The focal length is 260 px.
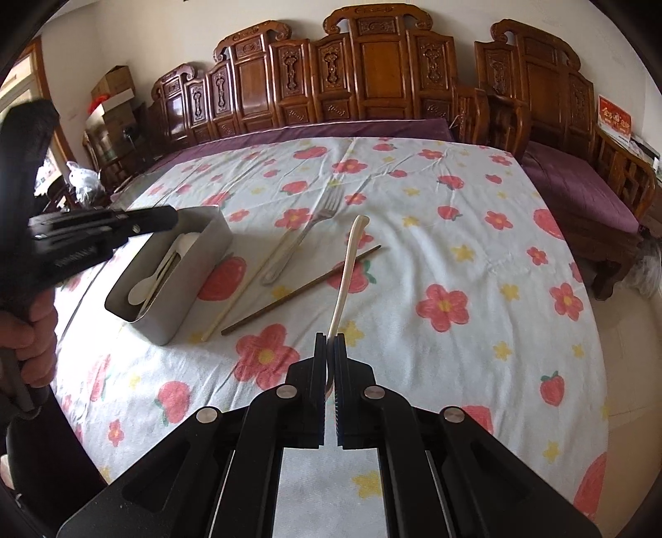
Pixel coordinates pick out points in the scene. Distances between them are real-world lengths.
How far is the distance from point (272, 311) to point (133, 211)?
0.565 feet

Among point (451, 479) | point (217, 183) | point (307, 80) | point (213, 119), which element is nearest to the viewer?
point (451, 479)

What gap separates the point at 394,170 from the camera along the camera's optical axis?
425 millimetres

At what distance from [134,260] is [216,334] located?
191mm

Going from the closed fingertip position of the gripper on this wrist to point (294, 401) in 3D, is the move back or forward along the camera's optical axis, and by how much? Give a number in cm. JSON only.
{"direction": "back", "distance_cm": 5.4}

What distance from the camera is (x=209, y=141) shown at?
1.354 m

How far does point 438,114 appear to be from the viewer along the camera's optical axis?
911 millimetres

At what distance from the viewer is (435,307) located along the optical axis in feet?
0.776

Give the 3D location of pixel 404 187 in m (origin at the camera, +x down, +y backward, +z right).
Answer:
(-0.149, -0.384, 0.121)

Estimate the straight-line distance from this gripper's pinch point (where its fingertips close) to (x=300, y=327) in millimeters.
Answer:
122

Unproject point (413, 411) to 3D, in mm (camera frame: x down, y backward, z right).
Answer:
(41, -68, 26)

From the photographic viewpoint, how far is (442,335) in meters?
0.216

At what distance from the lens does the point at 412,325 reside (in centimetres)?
22.8

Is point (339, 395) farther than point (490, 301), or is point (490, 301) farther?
point (490, 301)

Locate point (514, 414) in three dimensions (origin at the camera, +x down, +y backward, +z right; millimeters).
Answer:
(115, -151, 158)

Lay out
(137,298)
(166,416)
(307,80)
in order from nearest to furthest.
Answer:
(166,416)
(137,298)
(307,80)

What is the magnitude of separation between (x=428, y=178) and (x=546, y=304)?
0.284 m

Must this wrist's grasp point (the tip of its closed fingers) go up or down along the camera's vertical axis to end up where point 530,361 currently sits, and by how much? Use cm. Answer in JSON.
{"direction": "down", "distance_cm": 4.2}

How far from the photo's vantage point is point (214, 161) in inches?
25.64

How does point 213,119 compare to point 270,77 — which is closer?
point 270,77

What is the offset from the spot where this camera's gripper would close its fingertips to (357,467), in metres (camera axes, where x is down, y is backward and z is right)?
(0.107, -0.026, 0.020)

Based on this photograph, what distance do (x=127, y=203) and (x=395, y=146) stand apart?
86.6 centimetres

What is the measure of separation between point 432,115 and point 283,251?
1076 mm

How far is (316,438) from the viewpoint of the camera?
66mm

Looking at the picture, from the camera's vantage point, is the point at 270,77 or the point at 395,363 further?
the point at 270,77

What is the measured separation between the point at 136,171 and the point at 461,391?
82.97 inches

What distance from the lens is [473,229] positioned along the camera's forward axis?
0.299 meters
